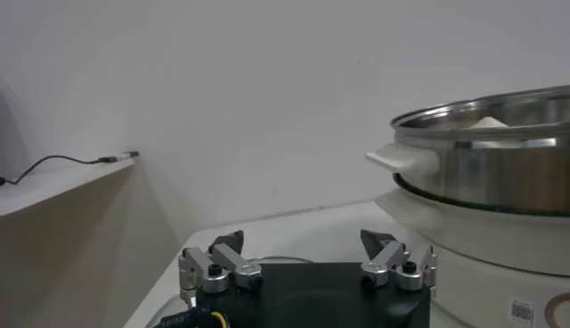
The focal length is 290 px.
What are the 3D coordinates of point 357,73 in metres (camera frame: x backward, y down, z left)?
(-0.646, -0.206, -0.154)

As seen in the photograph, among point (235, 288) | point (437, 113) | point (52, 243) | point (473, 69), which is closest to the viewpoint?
point (235, 288)

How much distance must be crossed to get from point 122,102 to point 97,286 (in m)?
0.50

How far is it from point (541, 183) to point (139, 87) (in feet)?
2.32

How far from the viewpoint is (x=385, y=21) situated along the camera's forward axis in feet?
2.03

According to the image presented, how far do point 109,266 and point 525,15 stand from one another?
3.740 feet

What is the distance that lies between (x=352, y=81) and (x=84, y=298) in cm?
89.4

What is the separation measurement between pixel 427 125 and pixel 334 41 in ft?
1.00

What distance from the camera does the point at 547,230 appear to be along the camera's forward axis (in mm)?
226

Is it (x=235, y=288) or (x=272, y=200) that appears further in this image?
(x=272, y=200)

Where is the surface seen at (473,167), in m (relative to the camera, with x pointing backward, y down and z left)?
(-0.248, 0.000, -0.159)

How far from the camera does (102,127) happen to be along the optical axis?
675 mm

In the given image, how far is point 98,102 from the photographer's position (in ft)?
2.17

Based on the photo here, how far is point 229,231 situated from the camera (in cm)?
68.8

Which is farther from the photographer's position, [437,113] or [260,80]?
[260,80]

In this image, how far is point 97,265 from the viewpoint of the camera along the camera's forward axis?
2.496 feet

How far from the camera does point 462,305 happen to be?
0.973ft

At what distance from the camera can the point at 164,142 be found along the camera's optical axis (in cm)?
68.4

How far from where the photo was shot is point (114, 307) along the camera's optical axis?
79.3cm

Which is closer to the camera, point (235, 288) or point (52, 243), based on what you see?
point (235, 288)

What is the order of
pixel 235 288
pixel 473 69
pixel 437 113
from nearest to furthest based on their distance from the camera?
pixel 235 288 → pixel 437 113 → pixel 473 69

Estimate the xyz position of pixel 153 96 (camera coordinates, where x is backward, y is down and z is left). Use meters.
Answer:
(-0.659, -0.158, 0.303)

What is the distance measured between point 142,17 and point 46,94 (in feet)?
0.94
